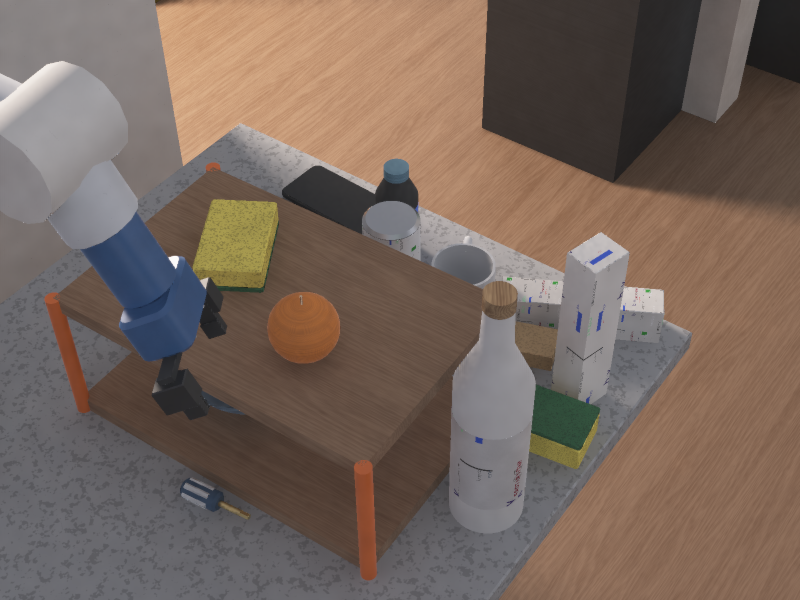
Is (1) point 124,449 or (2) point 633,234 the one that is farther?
(2) point 633,234

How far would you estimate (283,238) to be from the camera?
129.6 centimetres

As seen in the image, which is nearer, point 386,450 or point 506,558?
point 386,450

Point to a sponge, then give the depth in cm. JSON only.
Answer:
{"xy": [237, 244], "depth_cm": 124.4}

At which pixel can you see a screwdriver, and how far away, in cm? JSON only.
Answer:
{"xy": [207, 497], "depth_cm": 124.4}

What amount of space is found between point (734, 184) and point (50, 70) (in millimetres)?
1966

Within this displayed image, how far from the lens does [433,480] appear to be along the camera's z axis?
126.1 centimetres

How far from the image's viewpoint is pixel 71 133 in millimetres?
794

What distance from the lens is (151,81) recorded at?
69.00 inches

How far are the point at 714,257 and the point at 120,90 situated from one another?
122.8 centimetres

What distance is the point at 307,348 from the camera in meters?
1.133

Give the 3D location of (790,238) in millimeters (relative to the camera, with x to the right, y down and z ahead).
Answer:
(768, -121, 2433)

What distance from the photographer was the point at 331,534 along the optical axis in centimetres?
121.6

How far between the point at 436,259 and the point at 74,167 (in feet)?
2.189

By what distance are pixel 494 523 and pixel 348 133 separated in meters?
1.585

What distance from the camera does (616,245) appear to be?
3.996 feet

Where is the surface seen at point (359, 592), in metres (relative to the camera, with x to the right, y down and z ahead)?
(-0.039, 0.282, 1.190)

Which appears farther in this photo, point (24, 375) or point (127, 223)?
point (24, 375)

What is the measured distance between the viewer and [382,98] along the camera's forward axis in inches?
109.16
